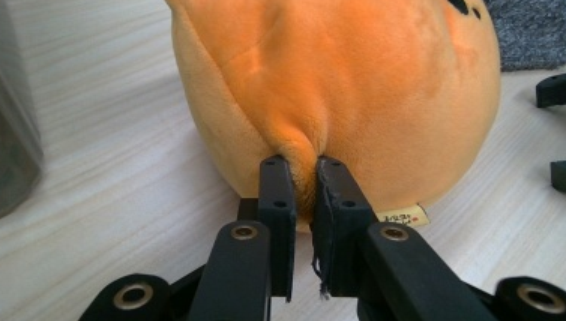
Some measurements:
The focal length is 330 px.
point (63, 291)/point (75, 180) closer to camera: point (63, 291)
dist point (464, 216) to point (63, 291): 0.21 m
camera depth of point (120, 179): 0.16 m
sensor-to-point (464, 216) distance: 0.19 m
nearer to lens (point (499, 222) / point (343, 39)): point (343, 39)
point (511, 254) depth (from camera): 0.18 m
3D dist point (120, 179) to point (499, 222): 0.21 m
